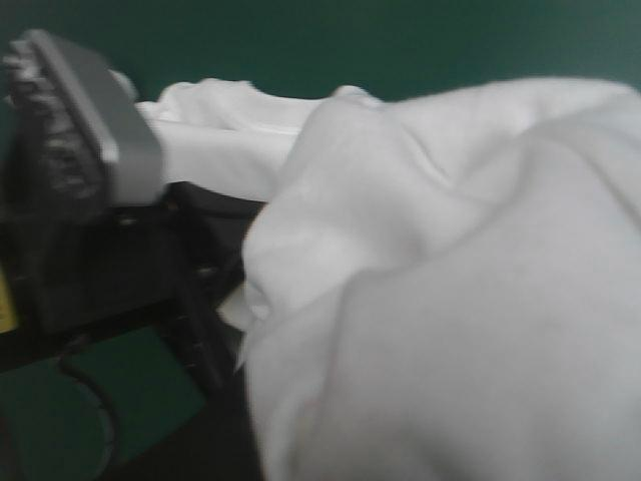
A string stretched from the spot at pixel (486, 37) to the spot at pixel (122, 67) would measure 27.2 cm.
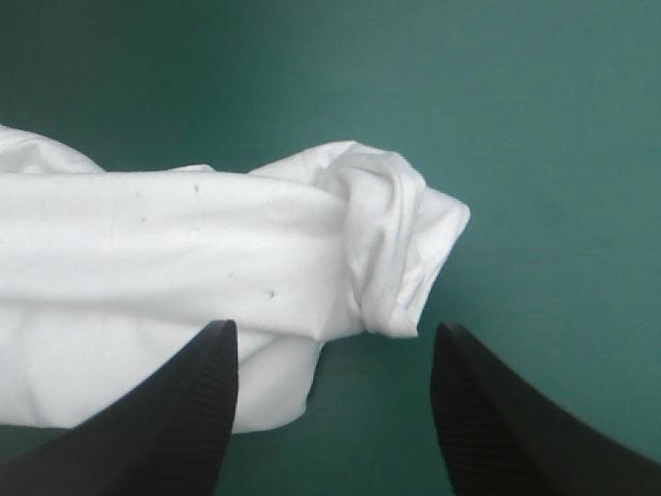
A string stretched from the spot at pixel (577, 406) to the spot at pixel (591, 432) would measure 16.9 cm.
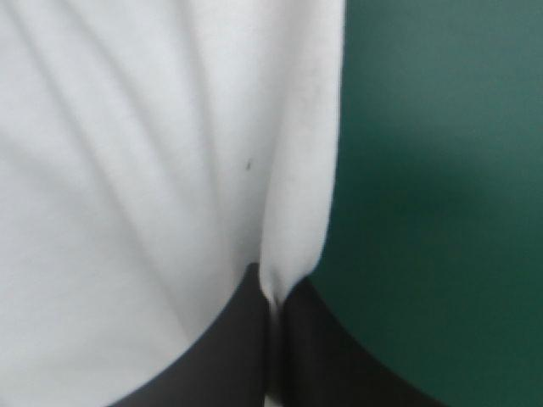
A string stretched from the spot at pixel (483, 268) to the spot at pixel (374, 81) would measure 6.8 cm.
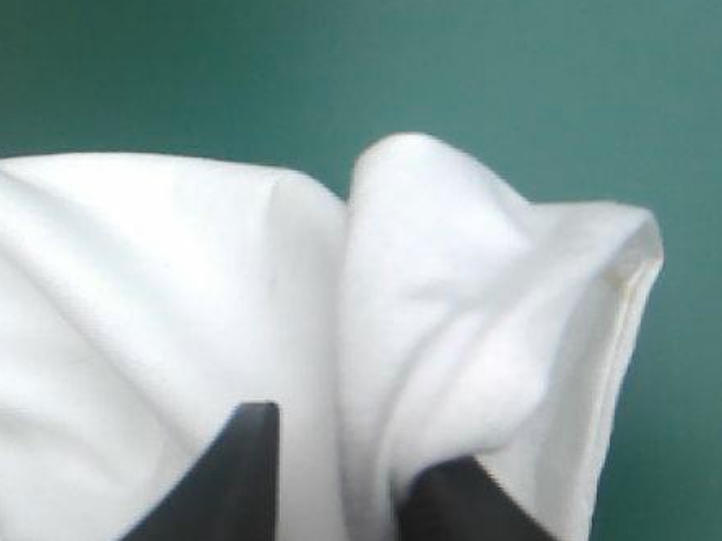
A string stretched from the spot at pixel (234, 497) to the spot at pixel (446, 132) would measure 12.5 cm.
